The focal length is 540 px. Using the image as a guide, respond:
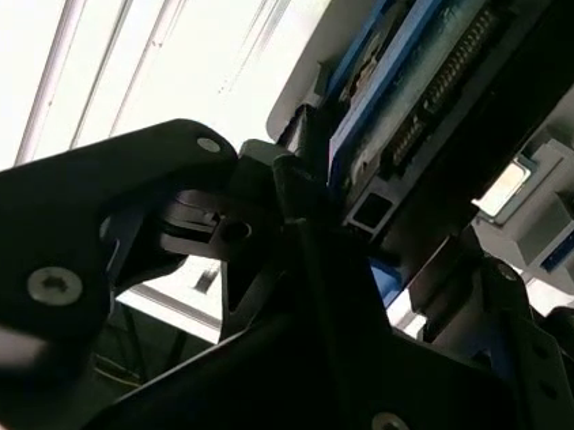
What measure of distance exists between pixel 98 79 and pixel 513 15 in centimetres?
23.1

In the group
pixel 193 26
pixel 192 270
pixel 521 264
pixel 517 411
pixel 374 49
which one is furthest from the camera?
pixel 192 270

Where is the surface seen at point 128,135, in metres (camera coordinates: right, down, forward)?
(-0.029, -0.015, 0.101)

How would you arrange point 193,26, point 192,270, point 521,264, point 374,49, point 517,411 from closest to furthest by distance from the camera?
point 517,411 < point 374,49 < point 193,26 < point 521,264 < point 192,270

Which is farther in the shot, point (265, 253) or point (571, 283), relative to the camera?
point (571, 283)

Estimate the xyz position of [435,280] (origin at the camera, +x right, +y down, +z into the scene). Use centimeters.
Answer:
(3.5, 1.5, 12.4)

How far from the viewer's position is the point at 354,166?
0.123 meters

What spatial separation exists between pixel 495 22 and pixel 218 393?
0.250ft

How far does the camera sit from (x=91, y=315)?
6.7 cm

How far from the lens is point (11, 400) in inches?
2.55

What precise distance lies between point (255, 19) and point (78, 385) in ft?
0.696

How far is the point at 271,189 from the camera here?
112mm

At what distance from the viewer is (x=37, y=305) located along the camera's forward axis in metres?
0.066

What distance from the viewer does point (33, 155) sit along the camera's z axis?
1.005ft

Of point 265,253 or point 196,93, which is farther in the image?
point 196,93

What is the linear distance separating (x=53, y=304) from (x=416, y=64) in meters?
0.087

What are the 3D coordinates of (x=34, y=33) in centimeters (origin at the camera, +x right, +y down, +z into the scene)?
(-12.1, -8.8, 26.8)

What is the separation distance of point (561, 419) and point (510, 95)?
0.056 metres

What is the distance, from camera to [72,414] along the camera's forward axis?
0.066m

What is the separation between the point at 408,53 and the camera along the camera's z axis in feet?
0.417

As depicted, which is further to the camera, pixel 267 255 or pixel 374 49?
pixel 374 49

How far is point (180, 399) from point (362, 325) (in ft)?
0.088

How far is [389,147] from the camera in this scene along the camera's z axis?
10.7 centimetres
